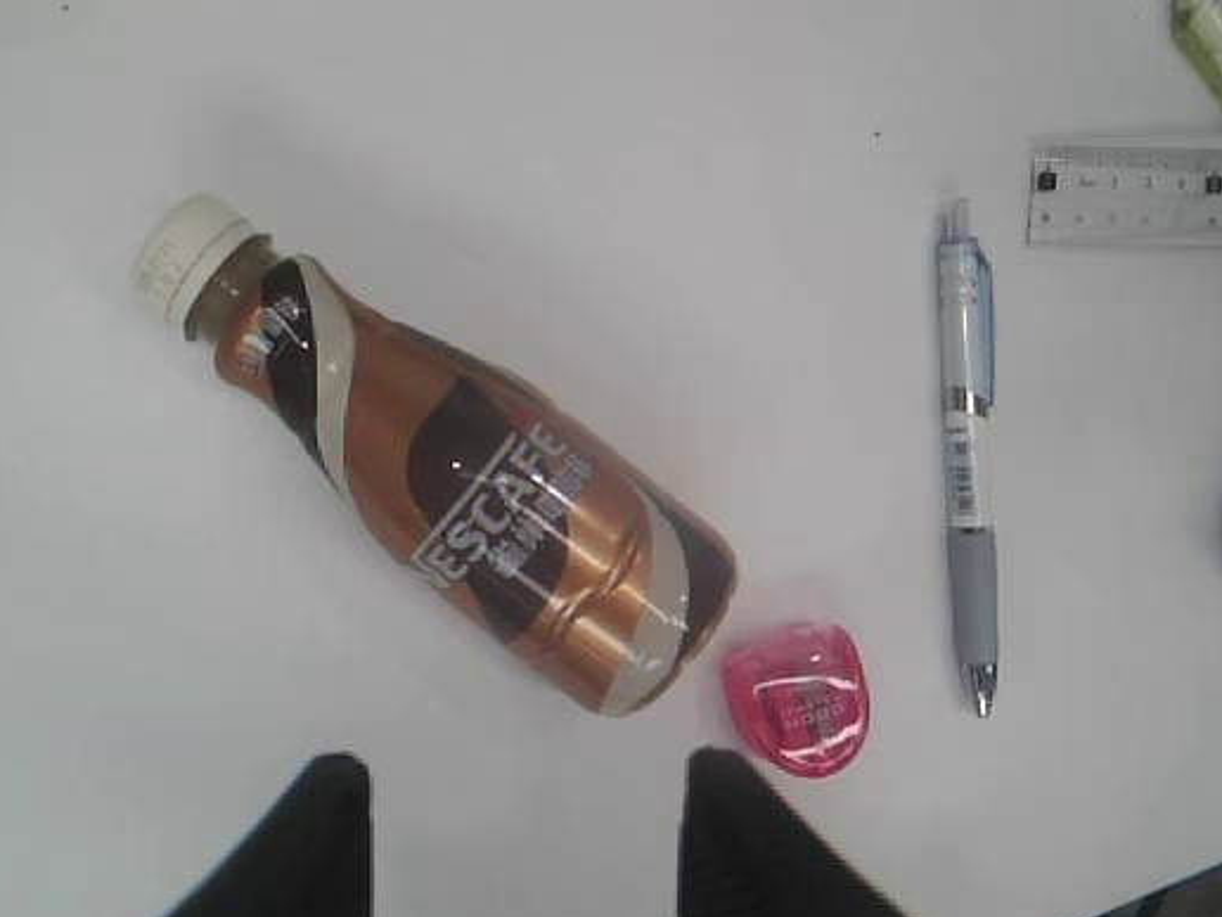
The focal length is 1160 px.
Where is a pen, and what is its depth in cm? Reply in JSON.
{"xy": [965, 283], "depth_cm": 33.5}
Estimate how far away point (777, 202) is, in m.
0.338
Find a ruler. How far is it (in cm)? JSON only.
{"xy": [1097, 195], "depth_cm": 34.6}
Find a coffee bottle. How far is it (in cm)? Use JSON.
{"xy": [512, 510], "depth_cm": 27.4}
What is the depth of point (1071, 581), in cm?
35.1
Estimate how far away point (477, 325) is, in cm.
32.9
